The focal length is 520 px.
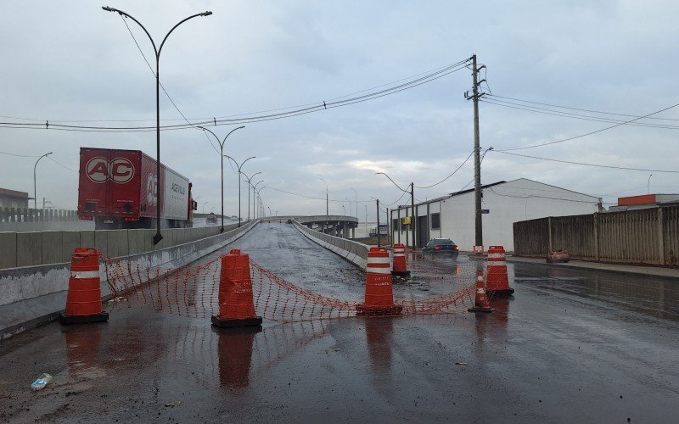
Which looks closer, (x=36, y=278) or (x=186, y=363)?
(x=186, y=363)

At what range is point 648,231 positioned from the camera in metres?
20.9

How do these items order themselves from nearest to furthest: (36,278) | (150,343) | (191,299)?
(150,343) → (36,278) → (191,299)

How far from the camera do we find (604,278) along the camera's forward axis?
56.4ft

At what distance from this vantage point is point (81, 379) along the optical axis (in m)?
5.69

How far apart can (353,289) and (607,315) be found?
6.38 meters

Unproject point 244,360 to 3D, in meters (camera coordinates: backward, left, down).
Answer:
(-6.42, 1.16, 1.83)

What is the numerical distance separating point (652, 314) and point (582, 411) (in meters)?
6.29

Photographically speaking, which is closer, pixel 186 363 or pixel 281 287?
pixel 186 363

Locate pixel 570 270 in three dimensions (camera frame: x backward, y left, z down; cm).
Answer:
(-2066, -914, 233)

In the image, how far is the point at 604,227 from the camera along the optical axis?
79.2ft

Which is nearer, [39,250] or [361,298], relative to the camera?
[39,250]

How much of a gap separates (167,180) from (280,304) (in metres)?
25.8

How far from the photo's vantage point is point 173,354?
683 cm

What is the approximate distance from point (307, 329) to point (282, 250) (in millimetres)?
25126

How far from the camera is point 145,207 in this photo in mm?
29328

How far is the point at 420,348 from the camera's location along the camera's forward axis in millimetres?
7039

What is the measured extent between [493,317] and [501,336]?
1.69 meters

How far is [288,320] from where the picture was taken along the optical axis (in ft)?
30.7

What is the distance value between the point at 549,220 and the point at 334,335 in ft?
83.5

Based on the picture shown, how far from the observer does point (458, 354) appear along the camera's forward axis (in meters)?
6.68

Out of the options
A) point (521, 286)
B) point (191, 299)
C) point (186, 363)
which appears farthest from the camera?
point (521, 286)

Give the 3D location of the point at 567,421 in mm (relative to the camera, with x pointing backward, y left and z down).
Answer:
(-4387, -1913, 1756)
